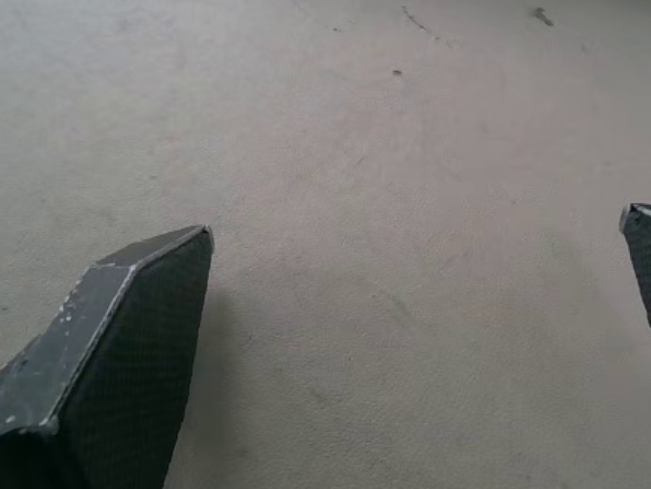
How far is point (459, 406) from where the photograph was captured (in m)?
0.099

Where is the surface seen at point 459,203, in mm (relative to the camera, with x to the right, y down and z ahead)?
(29, -9, 125)

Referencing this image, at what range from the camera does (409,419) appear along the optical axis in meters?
0.098

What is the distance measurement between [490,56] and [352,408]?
0.107 m

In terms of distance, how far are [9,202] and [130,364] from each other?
0.192 ft

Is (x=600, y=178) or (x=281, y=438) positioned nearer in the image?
(x=281, y=438)

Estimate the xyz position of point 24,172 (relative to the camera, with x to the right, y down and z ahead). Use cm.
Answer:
(-5.8, -1.4, 11.8)

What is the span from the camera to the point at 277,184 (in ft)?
0.405

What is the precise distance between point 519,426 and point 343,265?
42 millimetres

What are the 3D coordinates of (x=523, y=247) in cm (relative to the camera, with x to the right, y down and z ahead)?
(4.1, 0.1, 11.9)

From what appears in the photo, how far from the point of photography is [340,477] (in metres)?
0.092

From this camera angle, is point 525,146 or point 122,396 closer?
point 122,396

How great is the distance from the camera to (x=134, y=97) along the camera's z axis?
0.134 m

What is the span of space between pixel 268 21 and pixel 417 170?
0.201 feet

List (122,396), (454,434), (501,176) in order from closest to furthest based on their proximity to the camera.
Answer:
(122,396) < (454,434) < (501,176)

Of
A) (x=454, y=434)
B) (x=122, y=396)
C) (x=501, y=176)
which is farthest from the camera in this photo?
(x=501, y=176)

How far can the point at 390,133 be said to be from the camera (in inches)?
5.36

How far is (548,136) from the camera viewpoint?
5.56 inches

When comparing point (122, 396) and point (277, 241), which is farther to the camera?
point (277, 241)

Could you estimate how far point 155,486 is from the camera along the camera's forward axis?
3.13 inches

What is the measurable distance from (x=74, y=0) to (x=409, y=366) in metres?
0.125

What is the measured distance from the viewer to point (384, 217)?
12.1cm

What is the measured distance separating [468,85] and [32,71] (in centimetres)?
10.4
